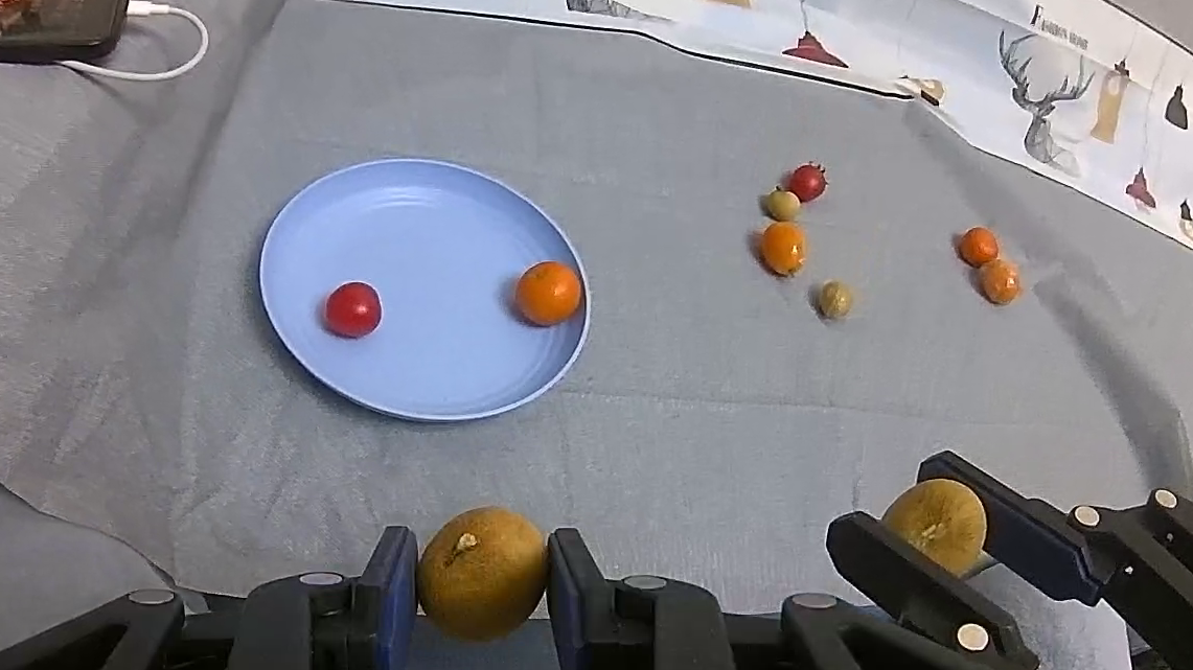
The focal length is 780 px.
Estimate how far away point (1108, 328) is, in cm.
56.6
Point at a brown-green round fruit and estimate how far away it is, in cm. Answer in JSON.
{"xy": [481, 572], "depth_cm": 12.9}
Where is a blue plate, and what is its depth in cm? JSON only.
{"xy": [403, 382], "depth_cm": 42.6}
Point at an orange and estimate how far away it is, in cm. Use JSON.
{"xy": [549, 293], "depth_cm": 45.2}
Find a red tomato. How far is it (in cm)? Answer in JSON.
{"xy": [352, 308], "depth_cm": 42.2}
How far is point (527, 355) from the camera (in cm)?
45.0
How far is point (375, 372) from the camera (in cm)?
42.5
